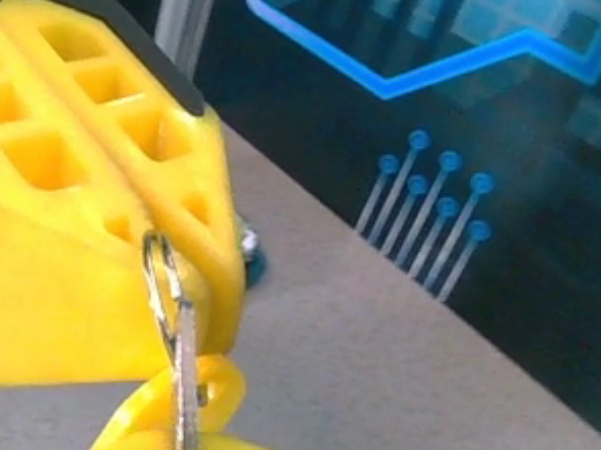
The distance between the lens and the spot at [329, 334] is 70.0cm.
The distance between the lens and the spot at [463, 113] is 73.7cm.
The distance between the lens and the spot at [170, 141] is 12.2cm.
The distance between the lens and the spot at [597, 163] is 66.6cm.
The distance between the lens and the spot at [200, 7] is 92.7cm.
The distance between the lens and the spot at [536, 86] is 68.6cm.
